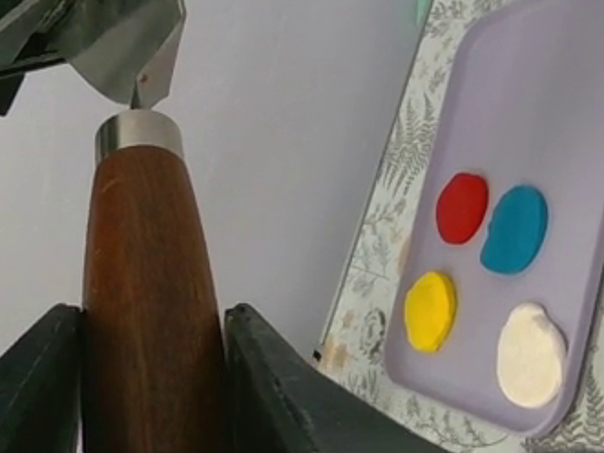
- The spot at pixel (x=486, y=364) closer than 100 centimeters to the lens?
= Yes
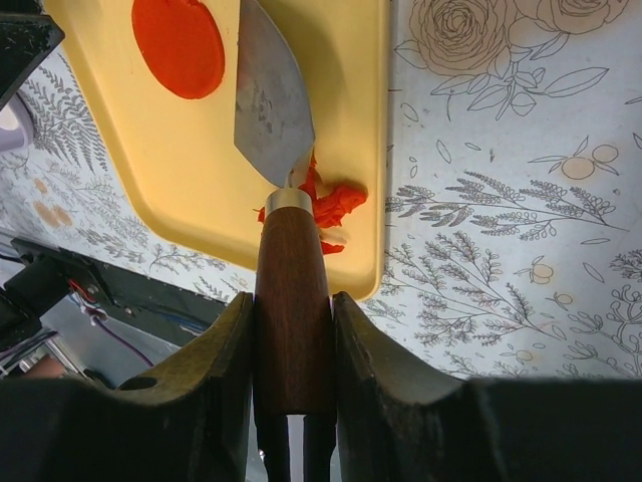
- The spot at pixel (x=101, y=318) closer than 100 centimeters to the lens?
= Yes
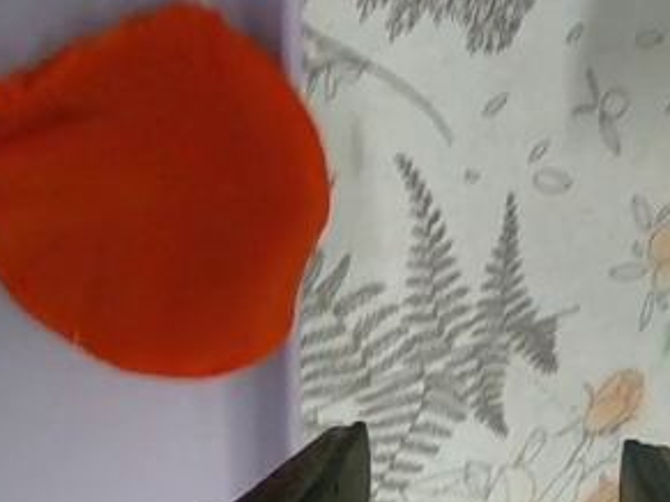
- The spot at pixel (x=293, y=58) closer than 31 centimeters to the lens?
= Yes
